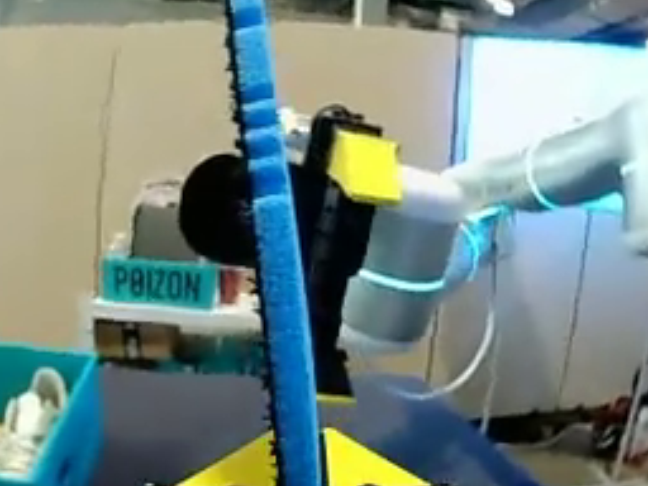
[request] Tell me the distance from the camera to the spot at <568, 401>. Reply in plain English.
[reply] The spot at <568, 401> sits about 8.5 feet away.
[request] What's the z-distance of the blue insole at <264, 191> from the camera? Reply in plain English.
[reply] Roughly 0.3 feet.
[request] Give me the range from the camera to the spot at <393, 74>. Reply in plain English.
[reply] Maybe 7.4 feet.
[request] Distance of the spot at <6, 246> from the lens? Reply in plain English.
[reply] 7.7 feet or so.
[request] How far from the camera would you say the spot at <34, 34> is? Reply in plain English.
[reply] 7.3 feet from the camera.
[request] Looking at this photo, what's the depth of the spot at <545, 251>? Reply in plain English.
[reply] 8.1 feet from the camera.
